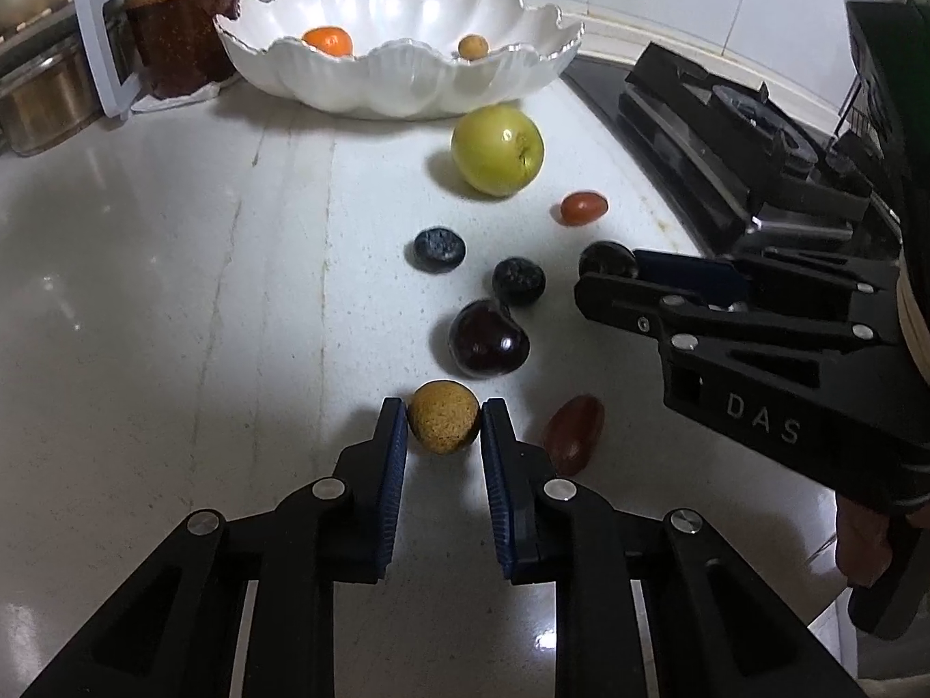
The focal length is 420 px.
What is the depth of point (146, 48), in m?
0.233
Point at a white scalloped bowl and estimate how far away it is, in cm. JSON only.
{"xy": [400, 72], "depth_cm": 19.5}
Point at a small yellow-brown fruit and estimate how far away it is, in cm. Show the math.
Pixel: (442, 411)
Endpoints: (443, 380), (443, 453)
Size in pixels = 453 − 380 = 73 px
Physical size ≈ 2.1 cm
Depth = focal length × physical size / size in pixels = 420 × 2.1 / 73 = 12.1 cm
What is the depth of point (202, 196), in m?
0.204
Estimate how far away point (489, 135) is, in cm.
18.9
